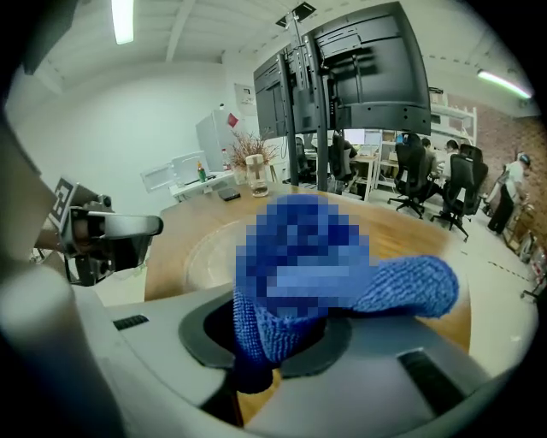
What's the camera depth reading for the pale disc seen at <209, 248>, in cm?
26.4 cm.
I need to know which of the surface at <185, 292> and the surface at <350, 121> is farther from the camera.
The surface at <350, 121>.
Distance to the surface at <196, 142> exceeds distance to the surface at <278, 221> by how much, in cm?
151.0 cm.
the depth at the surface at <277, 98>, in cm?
73.5 cm.
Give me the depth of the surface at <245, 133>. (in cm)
161.6 cm.
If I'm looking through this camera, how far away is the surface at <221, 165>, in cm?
153.5 cm.
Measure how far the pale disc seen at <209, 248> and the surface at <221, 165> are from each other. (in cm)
155.7 cm.
